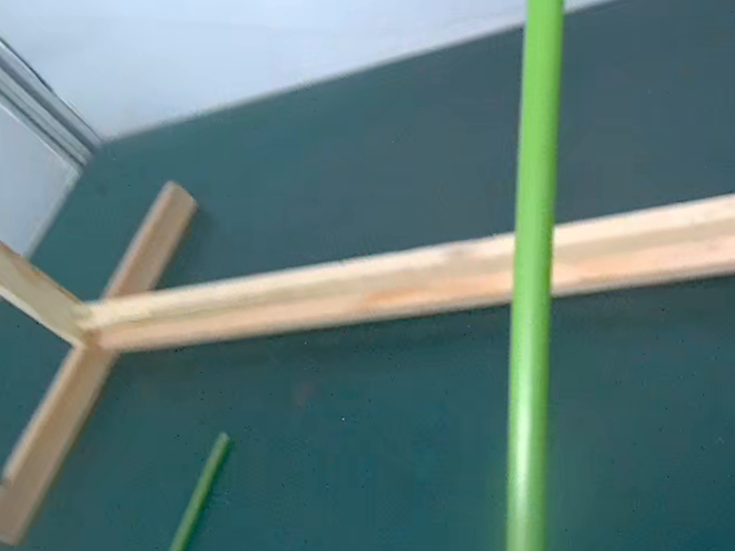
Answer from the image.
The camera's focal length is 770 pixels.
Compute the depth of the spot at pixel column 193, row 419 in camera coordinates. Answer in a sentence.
From the viewpoint of this photo, the spot at pixel column 193, row 419 is 0.515 m away.
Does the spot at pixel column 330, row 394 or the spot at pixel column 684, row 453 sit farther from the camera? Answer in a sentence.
When the spot at pixel column 330, row 394 and the spot at pixel column 684, row 453 are compared by camera distance, the farther is the spot at pixel column 330, row 394.
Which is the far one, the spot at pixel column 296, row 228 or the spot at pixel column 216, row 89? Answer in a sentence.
Of the spot at pixel column 296, row 228 and the spot at pixel column 216, row 89, the one with the larger depth is the spot at pixel column 216, row 89.
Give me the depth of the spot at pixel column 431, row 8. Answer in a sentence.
The camera is separated from the spot at pixel column 431, row 8 by 0.640 m.
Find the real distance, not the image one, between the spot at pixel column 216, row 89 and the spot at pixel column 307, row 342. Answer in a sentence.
In the real scene, the spot at pixel column 216, row 89 and the spot at pixel column 307, row 342 are separated by 0.380 m, point to point.
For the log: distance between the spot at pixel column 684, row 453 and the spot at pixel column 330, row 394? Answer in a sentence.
The estimated distance from the spot at pixel column 330, row 394 to the spot at pixel column 684, row 453 is 0.213 m.
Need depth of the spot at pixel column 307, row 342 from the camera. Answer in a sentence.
Measured from the camera, the spot at pixel column 307, row 342 is 0.500 m away.
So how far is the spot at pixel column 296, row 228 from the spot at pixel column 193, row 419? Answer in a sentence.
Measured in 3D, the distance from the spot at pixel column 296, row 228 to the spot at pixel column 193, row 419 is 0.150 m.
